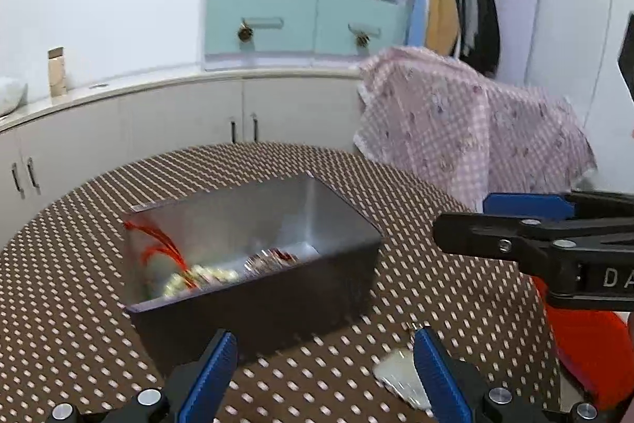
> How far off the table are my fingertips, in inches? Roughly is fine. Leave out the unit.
2
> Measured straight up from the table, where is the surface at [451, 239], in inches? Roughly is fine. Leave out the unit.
4
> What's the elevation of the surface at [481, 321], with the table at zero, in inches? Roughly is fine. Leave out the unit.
0
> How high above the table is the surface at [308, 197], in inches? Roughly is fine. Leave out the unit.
2
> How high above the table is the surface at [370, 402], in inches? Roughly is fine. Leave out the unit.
0
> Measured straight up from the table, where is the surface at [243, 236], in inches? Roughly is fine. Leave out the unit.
1
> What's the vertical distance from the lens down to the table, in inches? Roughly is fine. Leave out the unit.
7
